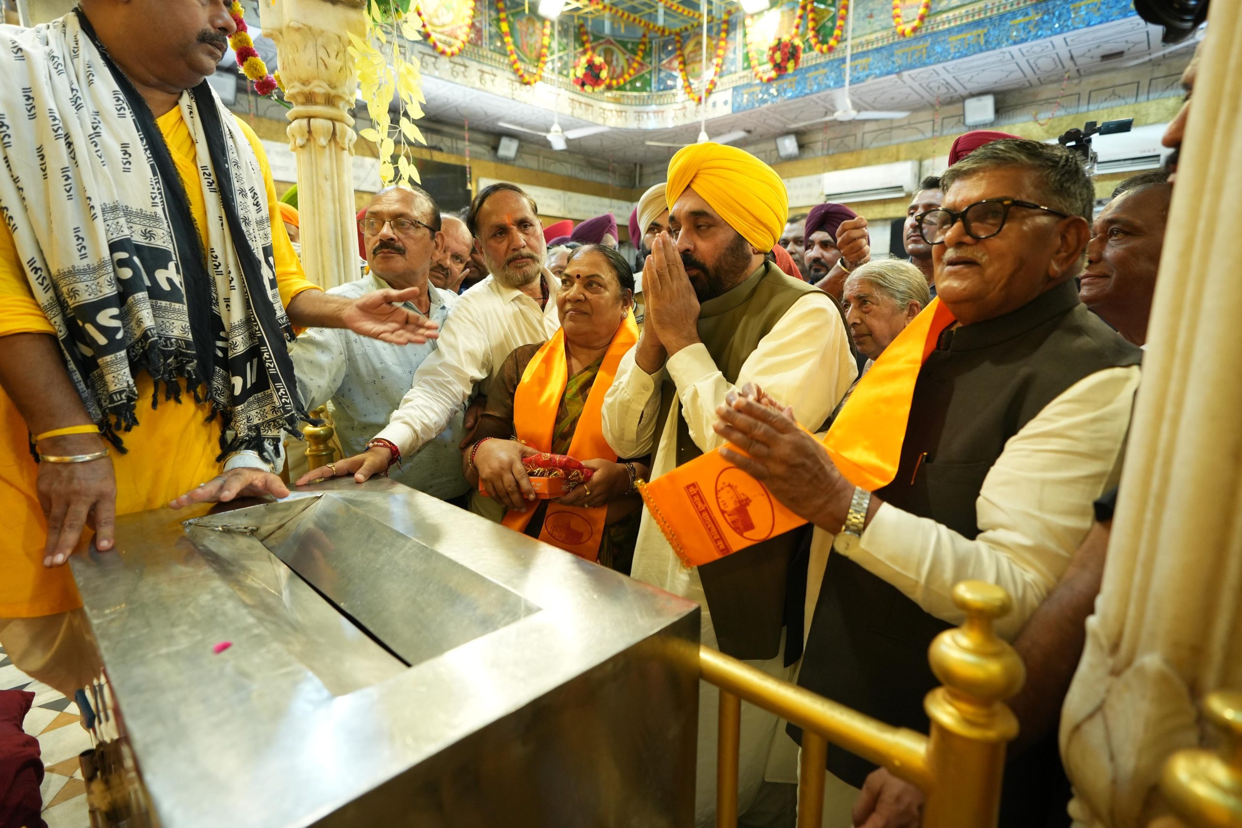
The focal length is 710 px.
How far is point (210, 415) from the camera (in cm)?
120.5
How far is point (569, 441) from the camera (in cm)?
157.4
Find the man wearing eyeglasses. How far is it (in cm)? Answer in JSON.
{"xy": [379, 363], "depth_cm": 182.9}
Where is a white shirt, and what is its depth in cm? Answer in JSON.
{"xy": [1007, 509], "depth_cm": 89.3}
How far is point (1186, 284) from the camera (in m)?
0.60
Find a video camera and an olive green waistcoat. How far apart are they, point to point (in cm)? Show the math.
Video camera: pixel (1086, 137), depth ~ 175.3 cm
Olive green waistcoat: pixel (765, 560), depth ~ 117.7 cm
Difference across the image ~ 129.2 cm
Depth difference = 175.3 - 117.7 = 57.6 cm
Total distance = sqrt(difference across the image**2 + depth difference**2) = sqrt(129.2**2 + 57.6**2) = 141.5 cm
